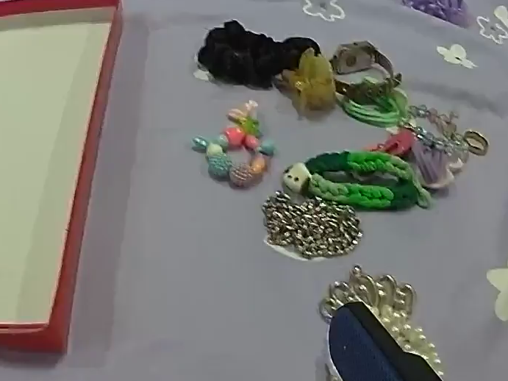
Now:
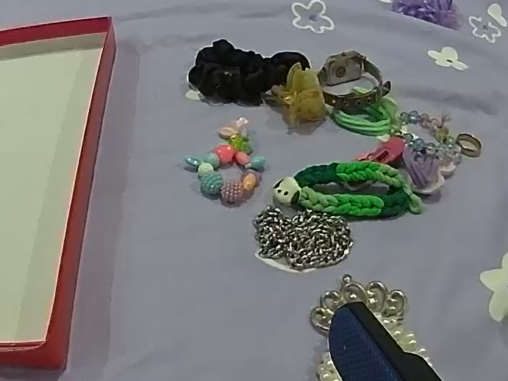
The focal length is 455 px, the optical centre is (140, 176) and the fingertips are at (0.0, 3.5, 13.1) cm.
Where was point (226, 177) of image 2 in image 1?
[236, 160]
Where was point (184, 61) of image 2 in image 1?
[194, 40]
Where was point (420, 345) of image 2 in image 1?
[429, 340]
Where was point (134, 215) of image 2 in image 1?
[141, 195]
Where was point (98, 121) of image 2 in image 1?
[104, 97]
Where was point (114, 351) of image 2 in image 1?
[117, 336]
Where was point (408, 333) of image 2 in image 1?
[417, 328]
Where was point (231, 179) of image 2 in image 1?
[241, 162]
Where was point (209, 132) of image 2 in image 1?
[218, 113]
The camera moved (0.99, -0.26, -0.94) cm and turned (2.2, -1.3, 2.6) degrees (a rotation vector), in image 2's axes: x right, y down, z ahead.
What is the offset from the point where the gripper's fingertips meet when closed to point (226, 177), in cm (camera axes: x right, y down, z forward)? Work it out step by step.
In image 1: (236, 160)
Lens distortion: small
Without the rotation = (236, 160) rotated by (-2.2, 1.3, -2.6) degrees = (246, 173)
Shift in x = 246 - 226 = 20 px
Pixels from centre = 246 - 140 = 106 px
Depth = (focal length * move right - pixels from centre * move ahead) / shift = (455 * 0.99 - 106 * (-0.94)) / 20 = (450.45 - (-99.64)) / 20 = 550.09 / 20 = 27.5 cm
Right of the camera = (x - centre x) * depth / focal length = (226 - 140) * 27.5 / 455 = 5.2 cm
Down from the camera = (y - centre y) * depth / focal length = (177 - 176) * 27.5 / 455 = 0.1 cm
Offset = (right, down, depth) - fingertips = (5.2, 0.1, 27.5) - (0.0, 3.5, 13.1) = (5.2, -3.4, 14.4) cm
Between the fingers? no
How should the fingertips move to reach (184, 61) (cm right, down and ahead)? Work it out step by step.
In image 1: (194, 40)
Lens distortion: small
Without the rotation = (194, 40) rotated by (-2.2, 1.3, -2.6) degrees = (198, 56)
Shift in x = 198 - 184 = 14 px
Pixels from centre = 198 - 140 = 58 px
Depth = (focal length * move right - pixels from centre * move ahead) / shift = (455 * 0.99 - 58 * (-0.94)) / 14 = (450.45 - (-54.52)) / 14 = 504.97 / 14 = 36.1 cm
Right of the camera ~ 3.5 cm
Down from the camera ~ -9.3 cm
Offset = (right, down, depth) - fingertips = (3.5, -9.3, 36.1) - (0.0, 3.5, 13.1) = (3.5, -12.8, 23.0) cm
Between the fingers? no
